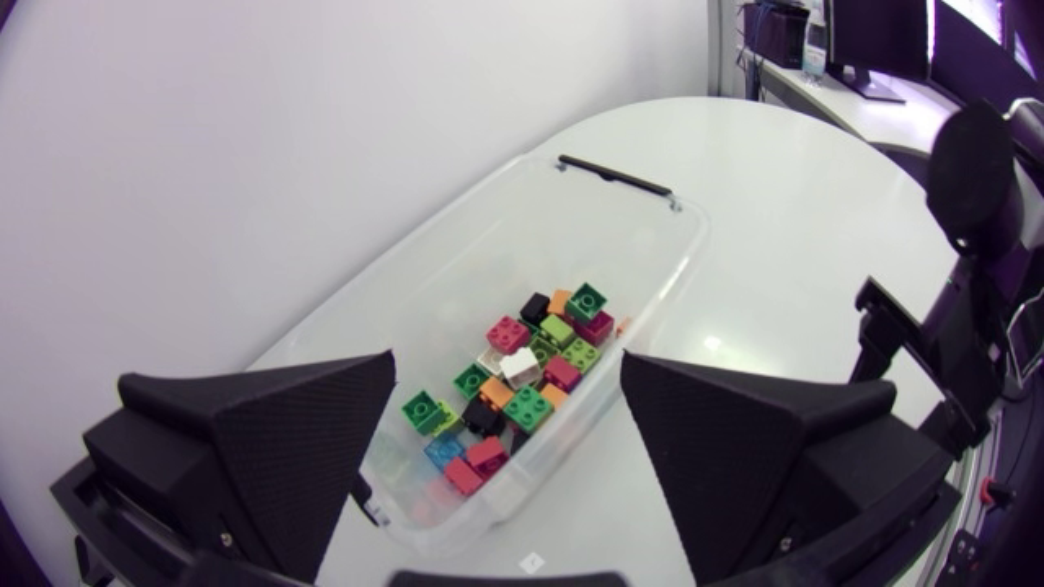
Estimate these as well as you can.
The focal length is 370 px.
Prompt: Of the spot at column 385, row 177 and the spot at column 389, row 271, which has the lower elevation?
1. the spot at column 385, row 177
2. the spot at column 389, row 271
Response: 1.

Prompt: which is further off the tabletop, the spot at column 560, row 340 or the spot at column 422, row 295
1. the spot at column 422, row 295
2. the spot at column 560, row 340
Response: 1.

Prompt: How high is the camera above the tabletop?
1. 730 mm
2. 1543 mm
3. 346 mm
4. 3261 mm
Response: 3.

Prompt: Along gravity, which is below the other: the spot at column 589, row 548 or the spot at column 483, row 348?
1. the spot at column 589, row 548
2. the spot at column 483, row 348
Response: 1.

